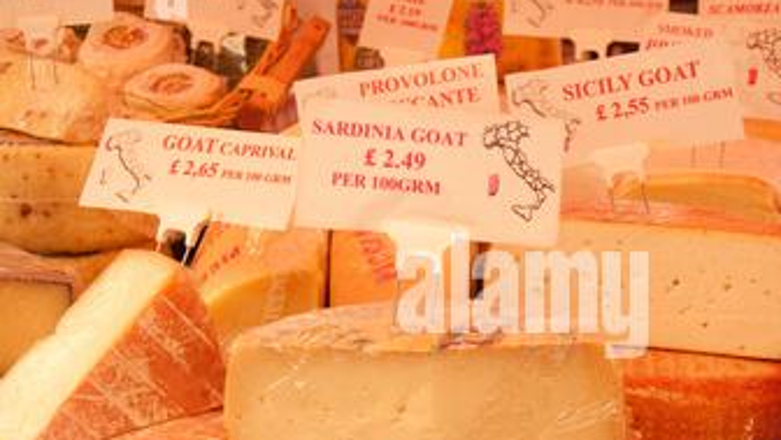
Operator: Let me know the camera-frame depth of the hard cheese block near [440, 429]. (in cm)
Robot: 91.6
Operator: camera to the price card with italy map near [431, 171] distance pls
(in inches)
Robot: 37.6
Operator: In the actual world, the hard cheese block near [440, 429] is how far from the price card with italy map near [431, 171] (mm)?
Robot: 131
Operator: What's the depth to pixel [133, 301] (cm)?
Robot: 102.4
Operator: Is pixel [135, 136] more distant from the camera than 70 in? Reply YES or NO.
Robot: NO.
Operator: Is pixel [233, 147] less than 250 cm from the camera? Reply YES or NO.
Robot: YES.
